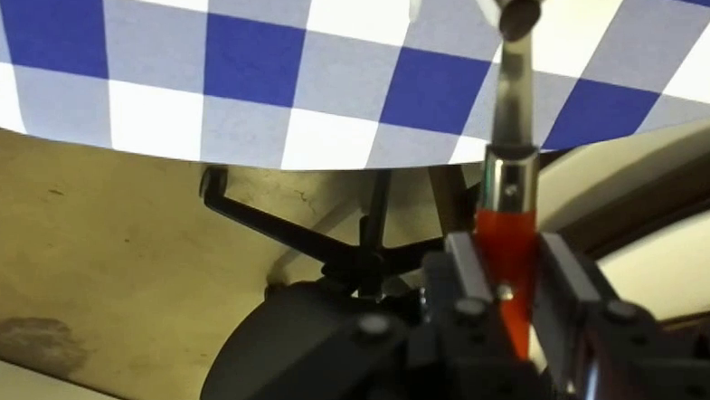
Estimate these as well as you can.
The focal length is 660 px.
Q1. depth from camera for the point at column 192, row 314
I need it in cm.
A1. Close to 194.9 centimeters.

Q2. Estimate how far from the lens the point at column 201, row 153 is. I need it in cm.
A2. Depth: 33.6 centimeters.

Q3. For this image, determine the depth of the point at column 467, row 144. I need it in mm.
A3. 333 millimeters from the camera.

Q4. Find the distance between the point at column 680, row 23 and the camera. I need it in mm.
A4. 285 millimeters or so.

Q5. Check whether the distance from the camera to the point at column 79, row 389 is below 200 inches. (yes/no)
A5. yes

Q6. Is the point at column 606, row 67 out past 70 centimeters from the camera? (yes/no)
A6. no

